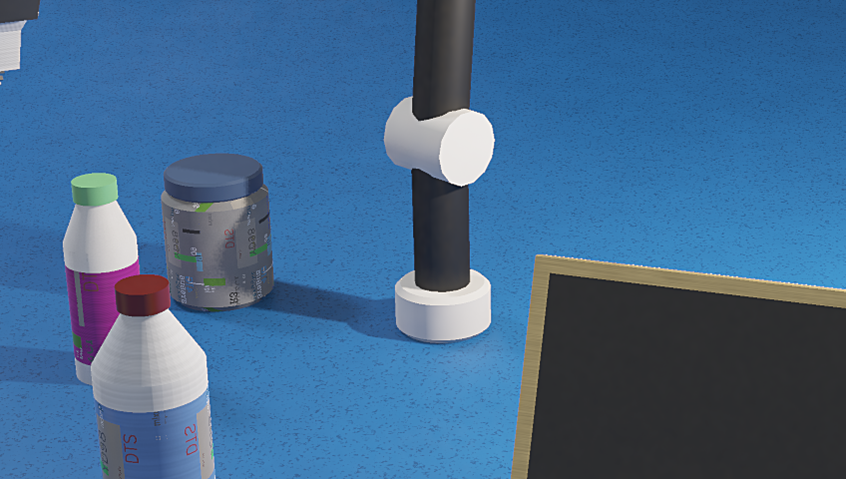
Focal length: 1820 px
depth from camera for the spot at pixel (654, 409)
Approx. 3.1 feet.
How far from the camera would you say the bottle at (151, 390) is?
Approx. 3.3 feet.
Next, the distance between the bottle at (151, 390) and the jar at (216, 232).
Approx. 1.1 feet.
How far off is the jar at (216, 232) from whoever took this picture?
Approx. 4.4 feet.
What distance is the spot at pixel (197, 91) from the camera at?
Approx. 6.3 feet.
